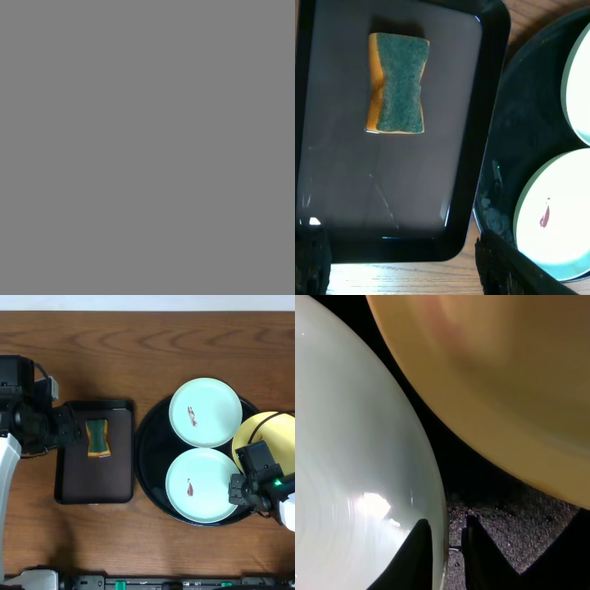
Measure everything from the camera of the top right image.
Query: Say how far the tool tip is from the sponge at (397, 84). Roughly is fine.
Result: About 18 centimetres.
